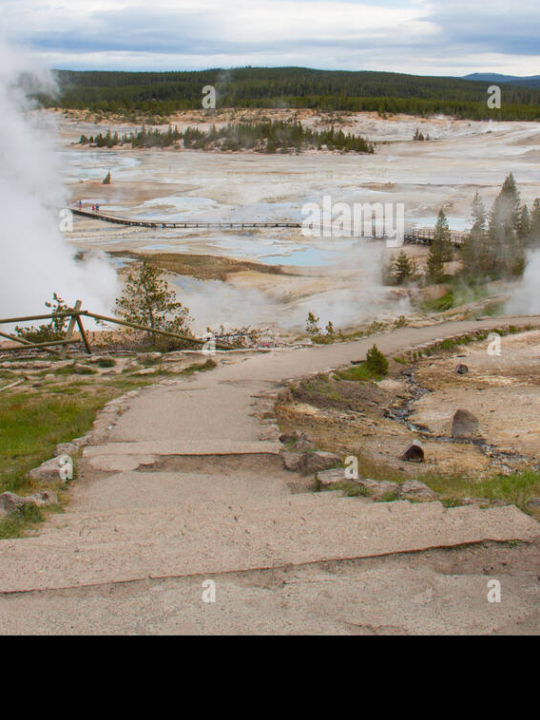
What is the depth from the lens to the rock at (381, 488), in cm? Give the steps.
Edge pixels: (360, 484), (398, 488)
Actual size across the view ≈ 40.2 cm
Apparent size = √((398 − 360)² + (488 − 484)²) = 38 px
Focal length ≈ 820 px
Distance = focal length × actual size / apparent size = 820 × 40.2 / 38 = 867.5 cm
